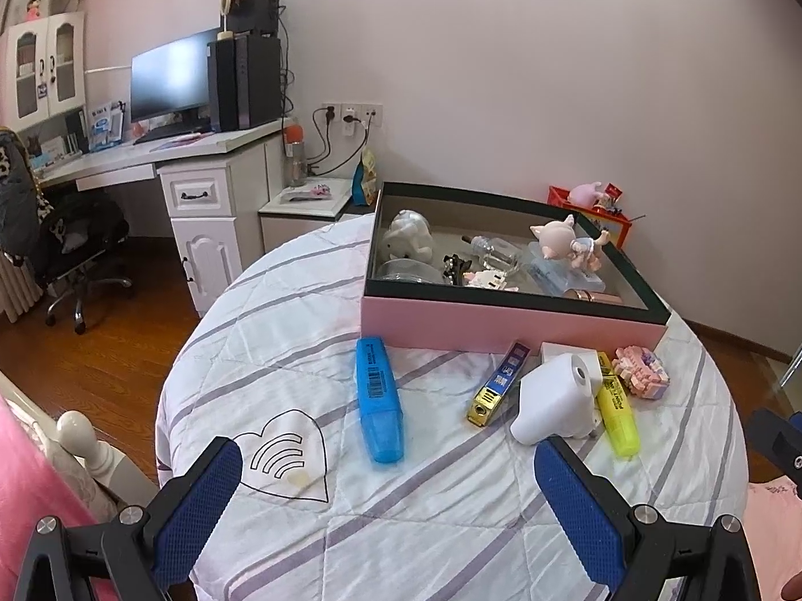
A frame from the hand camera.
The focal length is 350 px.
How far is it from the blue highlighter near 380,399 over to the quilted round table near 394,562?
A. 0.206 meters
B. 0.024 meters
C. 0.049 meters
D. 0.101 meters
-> D. 0.101 meters
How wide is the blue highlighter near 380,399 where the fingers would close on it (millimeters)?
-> 26 millimeters.
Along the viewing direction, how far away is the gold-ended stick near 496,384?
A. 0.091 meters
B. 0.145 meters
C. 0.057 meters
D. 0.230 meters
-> D. 0.230 meters
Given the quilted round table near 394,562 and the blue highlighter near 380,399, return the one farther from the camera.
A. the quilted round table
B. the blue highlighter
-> B. the blue highlighter
